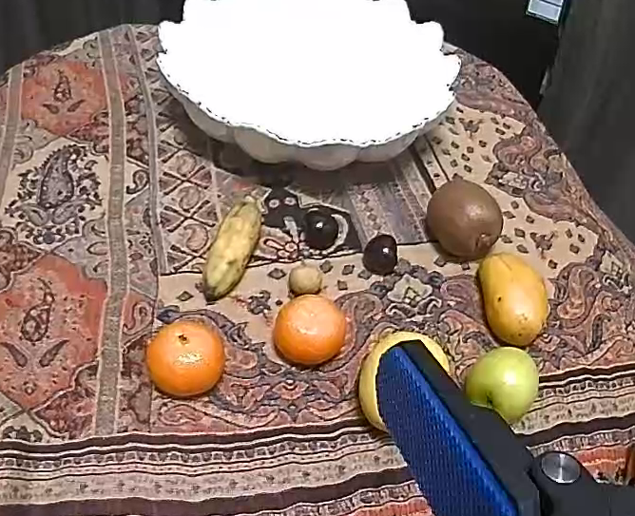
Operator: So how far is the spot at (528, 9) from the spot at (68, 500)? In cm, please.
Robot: Around 70.2 cm.
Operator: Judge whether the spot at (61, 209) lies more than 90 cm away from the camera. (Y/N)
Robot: N.
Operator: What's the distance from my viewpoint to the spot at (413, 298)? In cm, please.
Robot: Around 43.3 cm.
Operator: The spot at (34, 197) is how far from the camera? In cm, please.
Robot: Around 44.5 cm.
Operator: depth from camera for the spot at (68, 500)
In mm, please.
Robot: Around 298 mm.
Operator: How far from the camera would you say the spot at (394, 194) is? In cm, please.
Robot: Around 50.1 cm.
